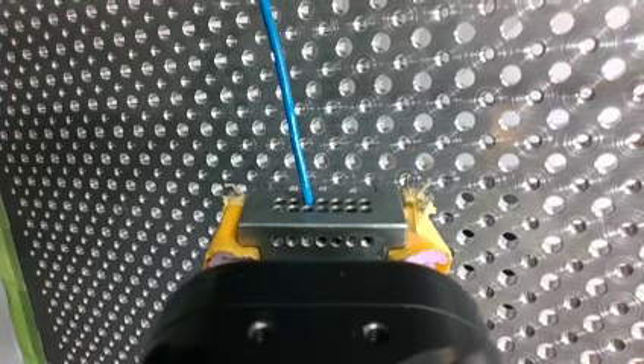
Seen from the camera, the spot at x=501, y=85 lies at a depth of 0.209 m.
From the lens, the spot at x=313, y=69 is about 0.247 m away.
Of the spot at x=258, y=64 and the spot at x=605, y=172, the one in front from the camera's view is the spot at x=605, y=172.
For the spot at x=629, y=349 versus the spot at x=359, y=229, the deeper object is the spot at x=629, y=349.
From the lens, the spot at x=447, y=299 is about 0.081 m away.
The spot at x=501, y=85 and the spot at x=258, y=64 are 0.131 m apart.
